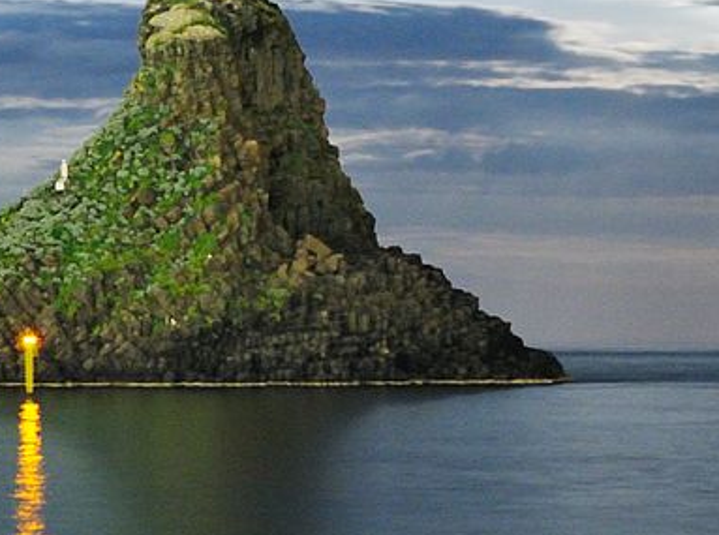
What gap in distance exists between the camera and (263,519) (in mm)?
66264

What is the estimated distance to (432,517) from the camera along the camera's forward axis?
68.6m

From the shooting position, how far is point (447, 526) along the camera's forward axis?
6599 centimetres

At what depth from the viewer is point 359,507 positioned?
233 feet

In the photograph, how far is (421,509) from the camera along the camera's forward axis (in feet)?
233
